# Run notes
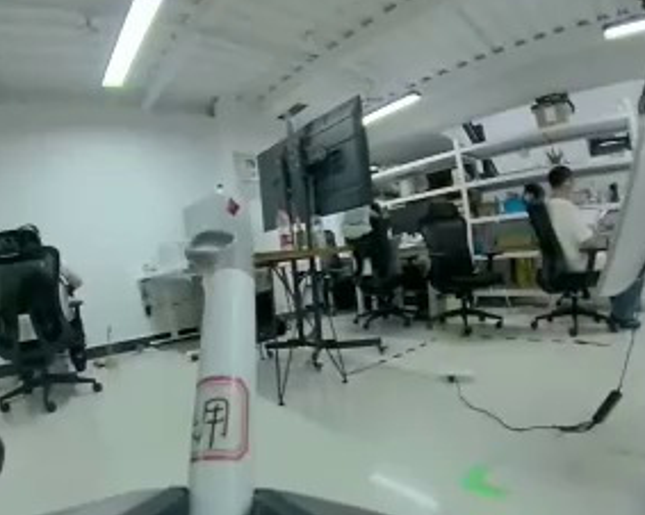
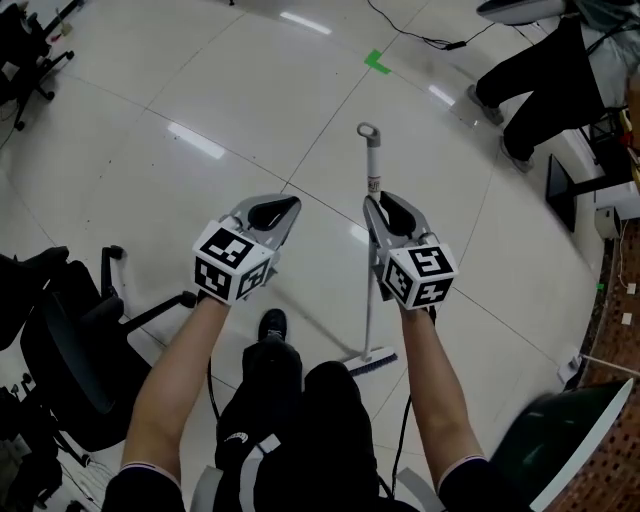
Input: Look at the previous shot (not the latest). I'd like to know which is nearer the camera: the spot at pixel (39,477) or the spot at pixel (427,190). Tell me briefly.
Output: The spot at pixel (39,477) is closer to the camera.
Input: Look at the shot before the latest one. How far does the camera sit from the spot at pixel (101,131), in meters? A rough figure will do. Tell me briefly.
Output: That's 3.0 m.
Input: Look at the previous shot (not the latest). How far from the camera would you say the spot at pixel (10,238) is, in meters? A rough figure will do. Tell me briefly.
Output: 1.3 m or so.
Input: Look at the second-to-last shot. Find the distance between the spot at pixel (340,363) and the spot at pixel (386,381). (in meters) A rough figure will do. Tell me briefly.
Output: That's roughly 0.4 m.
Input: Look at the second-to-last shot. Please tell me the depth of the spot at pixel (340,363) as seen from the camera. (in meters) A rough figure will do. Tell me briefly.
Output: I'd say 2.1 m.
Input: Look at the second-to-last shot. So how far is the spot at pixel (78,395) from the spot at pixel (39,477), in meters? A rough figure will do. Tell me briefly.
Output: It comes to 1.1 m.
